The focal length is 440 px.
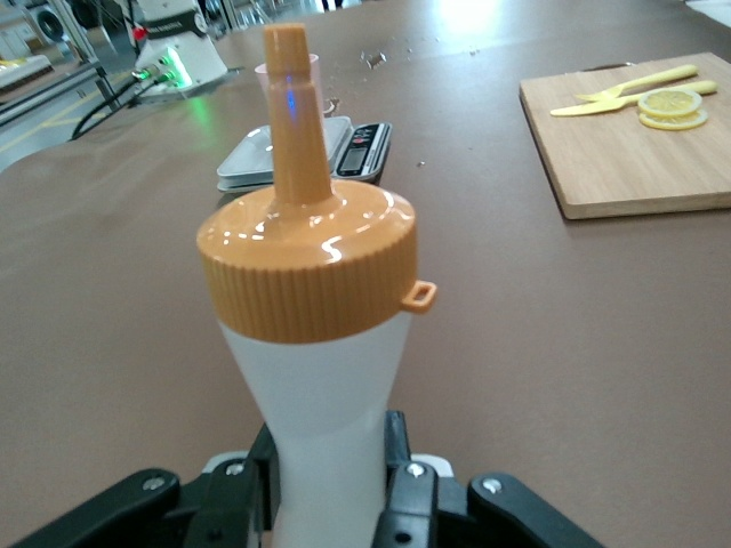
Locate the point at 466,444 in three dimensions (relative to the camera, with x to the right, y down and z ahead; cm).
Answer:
(5.6, 9.7, 25.4)

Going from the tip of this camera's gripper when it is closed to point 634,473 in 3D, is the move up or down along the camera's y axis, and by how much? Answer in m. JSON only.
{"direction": "down", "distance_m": 0.042}

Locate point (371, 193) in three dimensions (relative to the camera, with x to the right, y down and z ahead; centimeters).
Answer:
(0.1, -2.1, 11.1)

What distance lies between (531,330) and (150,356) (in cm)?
29.9

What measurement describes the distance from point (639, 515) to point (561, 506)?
35mm

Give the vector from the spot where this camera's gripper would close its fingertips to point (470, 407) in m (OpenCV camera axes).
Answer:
(0.073, 0.021, 0.107)

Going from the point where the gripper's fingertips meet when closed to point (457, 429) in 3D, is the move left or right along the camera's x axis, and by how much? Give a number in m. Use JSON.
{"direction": "right", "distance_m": 0.064}

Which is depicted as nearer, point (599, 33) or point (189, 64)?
point (599, 33)

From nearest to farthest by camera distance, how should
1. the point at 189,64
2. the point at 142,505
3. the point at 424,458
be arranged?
the point at 142,505 < the point at 424,458 < the point at 189,64

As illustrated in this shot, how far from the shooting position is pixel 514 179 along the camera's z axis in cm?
45.9

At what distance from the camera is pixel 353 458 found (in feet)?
0.409

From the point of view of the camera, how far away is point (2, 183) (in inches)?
30.12

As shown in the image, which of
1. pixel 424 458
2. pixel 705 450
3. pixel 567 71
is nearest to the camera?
pixel 424 458

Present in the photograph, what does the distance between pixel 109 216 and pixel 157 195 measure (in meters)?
0.066

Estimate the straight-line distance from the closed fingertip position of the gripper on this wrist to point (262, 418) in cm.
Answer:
14.9

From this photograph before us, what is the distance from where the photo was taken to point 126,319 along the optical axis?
1.334 feet

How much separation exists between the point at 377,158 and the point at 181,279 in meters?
0.254

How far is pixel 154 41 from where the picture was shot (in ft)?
3.152

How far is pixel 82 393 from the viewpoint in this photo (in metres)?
0.344

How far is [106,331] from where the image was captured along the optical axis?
1.303ft

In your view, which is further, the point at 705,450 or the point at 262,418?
the point at 262,418

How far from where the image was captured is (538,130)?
499 mm

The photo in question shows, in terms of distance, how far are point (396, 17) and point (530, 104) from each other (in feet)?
2.742

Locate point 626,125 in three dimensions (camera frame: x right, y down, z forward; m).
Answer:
(0.275, -0.161, 0.467)

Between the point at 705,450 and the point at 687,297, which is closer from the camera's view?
the point at 705,450

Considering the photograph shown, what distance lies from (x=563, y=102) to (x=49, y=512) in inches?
24.71

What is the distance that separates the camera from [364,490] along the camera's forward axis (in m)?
0.130
